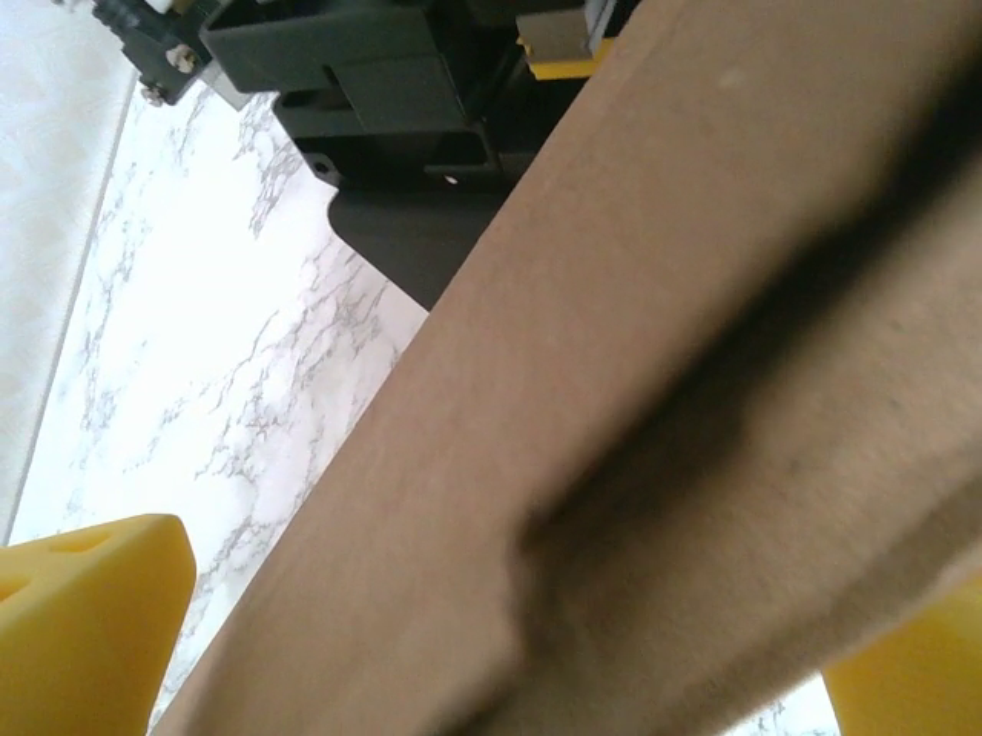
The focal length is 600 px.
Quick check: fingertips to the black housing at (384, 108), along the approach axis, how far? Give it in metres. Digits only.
0.028
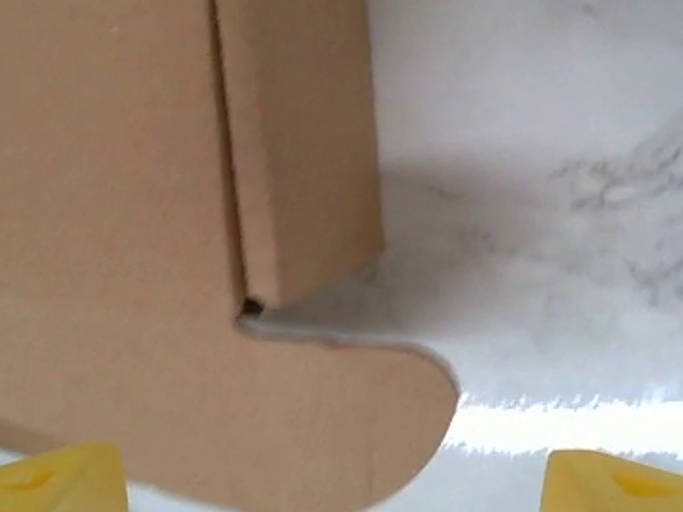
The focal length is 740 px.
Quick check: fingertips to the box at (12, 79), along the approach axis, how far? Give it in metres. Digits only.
0.106
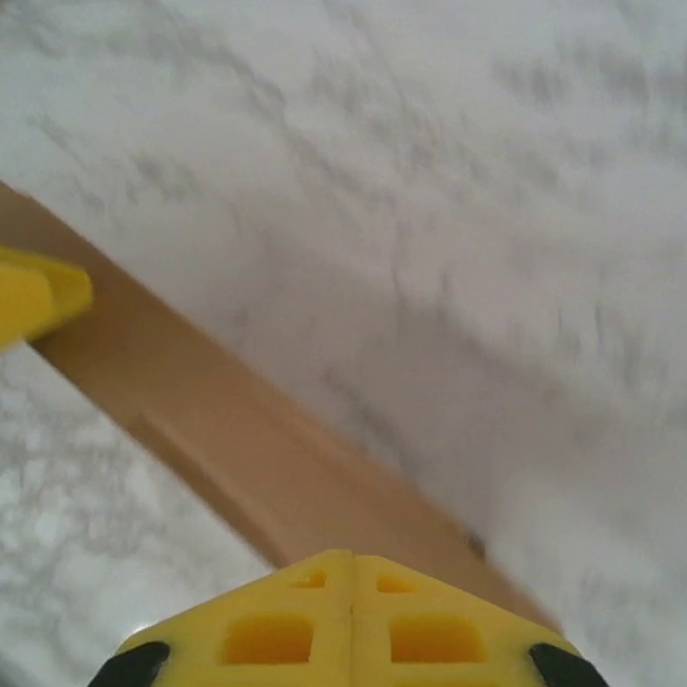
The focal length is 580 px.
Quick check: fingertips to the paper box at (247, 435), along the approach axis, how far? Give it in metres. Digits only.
0.114
